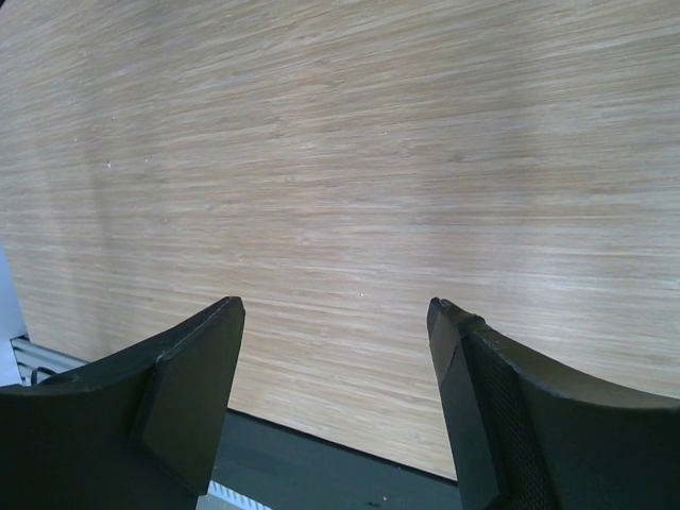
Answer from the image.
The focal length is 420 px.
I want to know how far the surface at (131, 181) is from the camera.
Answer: Approx. 43.3 centimeters
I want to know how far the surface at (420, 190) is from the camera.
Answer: Approx. 27.7 centimeters
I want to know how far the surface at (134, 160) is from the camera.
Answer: Approx. 42.2 centimeters
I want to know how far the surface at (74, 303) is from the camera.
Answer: Approx. 56.5 centimeters
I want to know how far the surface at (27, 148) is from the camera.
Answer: Approx. 52.6 centimeters
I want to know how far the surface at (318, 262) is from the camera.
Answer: Approx. 33.5 centimeters
